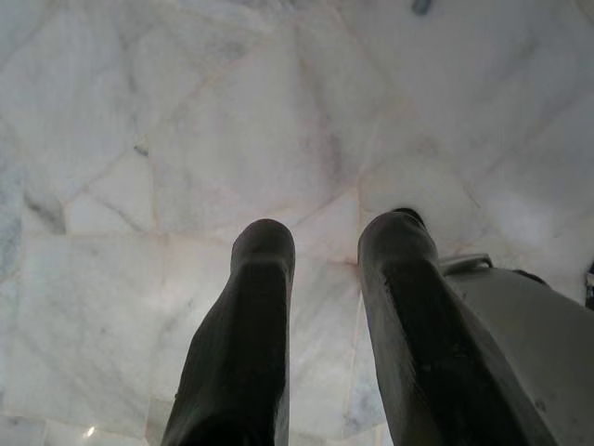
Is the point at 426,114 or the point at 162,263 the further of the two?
the point at 162,263

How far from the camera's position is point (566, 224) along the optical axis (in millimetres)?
566

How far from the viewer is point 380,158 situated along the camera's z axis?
60.2 cm

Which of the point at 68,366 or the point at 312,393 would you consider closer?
the point at 312,393

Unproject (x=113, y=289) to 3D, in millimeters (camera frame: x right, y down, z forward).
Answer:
(-343, 124, 701)

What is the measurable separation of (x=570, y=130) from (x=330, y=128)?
0.35m

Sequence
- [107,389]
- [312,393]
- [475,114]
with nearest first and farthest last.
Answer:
[475,114]
[312,393]
[107,389]

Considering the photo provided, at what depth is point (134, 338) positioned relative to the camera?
0.70 metres

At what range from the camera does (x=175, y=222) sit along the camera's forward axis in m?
0.67

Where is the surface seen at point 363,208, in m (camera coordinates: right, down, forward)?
(0.100, -0.022, 0.611)

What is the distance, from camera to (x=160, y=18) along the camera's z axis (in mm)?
653

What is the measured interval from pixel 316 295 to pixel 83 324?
452 mm

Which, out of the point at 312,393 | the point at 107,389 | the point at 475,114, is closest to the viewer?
the point at 475,114

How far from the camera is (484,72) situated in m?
0.57

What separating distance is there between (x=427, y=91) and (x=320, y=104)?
16.5 cm

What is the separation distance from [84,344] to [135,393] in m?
0.13

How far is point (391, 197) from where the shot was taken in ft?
1.98

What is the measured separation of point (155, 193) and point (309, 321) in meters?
0.35

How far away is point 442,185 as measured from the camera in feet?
1.93

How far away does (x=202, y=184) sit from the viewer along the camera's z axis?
65.5 centimetres

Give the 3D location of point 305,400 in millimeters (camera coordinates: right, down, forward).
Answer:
(9, 302, 646)

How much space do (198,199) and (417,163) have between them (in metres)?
0.37

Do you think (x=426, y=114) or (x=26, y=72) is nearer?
(x=426, y=114)
